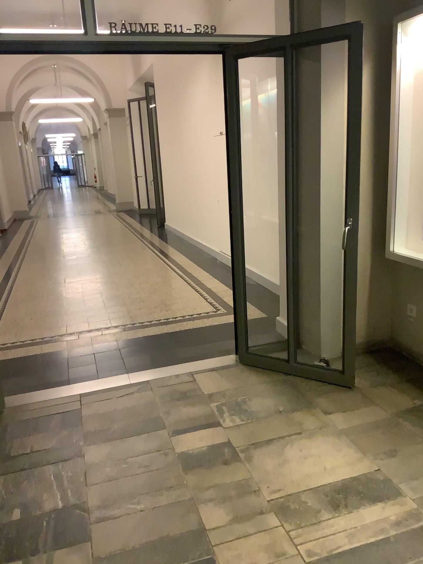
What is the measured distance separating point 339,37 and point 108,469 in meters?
2.62

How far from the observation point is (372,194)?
10.7 feet

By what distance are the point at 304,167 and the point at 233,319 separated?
114 centimetres

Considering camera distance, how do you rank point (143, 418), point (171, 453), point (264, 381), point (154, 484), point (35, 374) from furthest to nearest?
1. point (35, 374)
2. point (264, 381)
3. point (143, 418)
4. point (171, 453)
5. point (154, 484)

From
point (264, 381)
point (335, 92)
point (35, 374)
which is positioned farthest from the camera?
point (35, 374)

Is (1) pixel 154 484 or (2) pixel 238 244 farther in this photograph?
(2) pixel 238 244

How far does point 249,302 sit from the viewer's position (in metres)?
3.68

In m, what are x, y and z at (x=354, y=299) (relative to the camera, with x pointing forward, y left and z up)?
(2.84, -0.87, -0.14)

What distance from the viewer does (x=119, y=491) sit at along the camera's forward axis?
216 centimetres

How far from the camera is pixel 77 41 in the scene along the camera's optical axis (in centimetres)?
275

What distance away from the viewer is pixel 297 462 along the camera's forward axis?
2293 mm

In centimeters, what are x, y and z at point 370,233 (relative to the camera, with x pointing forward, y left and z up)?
(335, -114, 30)

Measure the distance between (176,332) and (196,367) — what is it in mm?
760

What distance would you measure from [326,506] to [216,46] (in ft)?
8.57

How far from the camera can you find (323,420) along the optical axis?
8.63 feet

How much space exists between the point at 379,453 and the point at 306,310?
4.03 ft

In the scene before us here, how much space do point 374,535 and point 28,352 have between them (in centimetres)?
292

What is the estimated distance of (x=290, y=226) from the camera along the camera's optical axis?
9.88 ft

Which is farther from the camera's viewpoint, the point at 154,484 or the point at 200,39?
the point at 200,39

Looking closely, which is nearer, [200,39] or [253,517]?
[253,517]

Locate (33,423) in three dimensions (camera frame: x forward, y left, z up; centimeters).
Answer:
(276, 104, -87)

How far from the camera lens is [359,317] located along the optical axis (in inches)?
115

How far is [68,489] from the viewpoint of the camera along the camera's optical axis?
219 cm
